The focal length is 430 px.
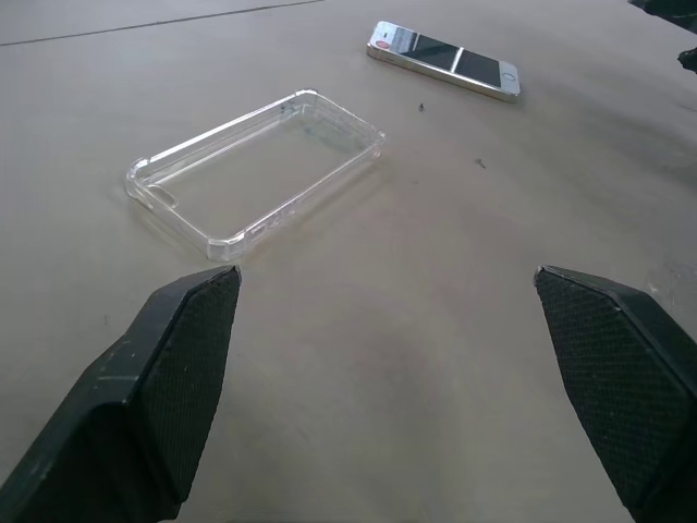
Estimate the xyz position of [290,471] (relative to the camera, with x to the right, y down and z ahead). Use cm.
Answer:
(-1.6, 5.7, 11.6)

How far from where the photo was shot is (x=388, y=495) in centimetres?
12.1

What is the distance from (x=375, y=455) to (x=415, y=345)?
4.3 centimetres

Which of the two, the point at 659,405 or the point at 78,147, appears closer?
the point at 659,405

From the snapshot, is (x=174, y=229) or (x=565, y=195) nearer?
(x=174, y=229)

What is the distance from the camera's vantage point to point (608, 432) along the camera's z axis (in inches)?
2.85

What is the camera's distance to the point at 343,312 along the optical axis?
15.9cm

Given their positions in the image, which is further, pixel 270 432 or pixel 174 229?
pixel 174 229

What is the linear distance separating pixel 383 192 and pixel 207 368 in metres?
0.149

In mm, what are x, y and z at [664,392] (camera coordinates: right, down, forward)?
(45, 18, 60)

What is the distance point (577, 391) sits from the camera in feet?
0.271

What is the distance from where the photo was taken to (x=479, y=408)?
144 millimetres

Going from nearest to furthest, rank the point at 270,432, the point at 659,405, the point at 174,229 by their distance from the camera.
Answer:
the point at 659,405
the point at 270,432
the point at 174,229

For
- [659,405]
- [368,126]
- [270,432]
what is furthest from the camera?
[368,126]

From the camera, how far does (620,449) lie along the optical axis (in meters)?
0.069

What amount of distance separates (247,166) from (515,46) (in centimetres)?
30.8

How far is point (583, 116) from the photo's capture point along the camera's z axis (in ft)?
1.058

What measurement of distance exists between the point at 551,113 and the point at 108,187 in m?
0.295

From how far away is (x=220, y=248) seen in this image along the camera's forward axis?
16.4cm

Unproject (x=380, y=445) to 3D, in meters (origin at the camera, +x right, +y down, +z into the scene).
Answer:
(0.010, 0.055, 0.129)

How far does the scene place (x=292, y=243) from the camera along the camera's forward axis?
17.5cm

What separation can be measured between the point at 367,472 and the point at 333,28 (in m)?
0.307

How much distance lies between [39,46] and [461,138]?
235 mm
